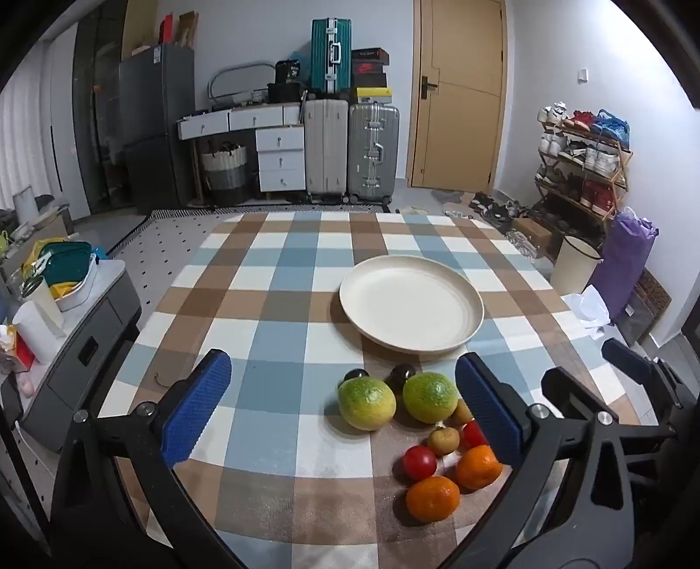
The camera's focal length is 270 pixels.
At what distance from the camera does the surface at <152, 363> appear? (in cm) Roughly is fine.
25 centimeters
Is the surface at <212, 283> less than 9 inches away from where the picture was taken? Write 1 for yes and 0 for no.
0
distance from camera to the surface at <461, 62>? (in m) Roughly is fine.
1.67 meters
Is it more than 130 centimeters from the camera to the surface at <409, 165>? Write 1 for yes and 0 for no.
1
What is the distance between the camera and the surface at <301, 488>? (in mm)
167 millimeters
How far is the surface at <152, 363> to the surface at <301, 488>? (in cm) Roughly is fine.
23 centimeters
